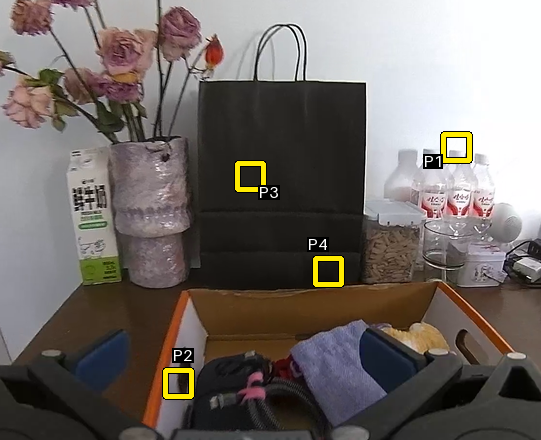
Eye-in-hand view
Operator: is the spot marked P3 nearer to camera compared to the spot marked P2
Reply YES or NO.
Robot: NO
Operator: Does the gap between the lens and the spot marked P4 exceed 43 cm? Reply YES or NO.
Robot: YES
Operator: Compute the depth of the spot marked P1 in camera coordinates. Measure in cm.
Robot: Depth: 64.6 cm.
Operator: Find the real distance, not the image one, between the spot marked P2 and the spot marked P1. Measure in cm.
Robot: It comes to 64.6 cm.
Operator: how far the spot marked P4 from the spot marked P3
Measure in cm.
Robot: Close to 19.5 cm.
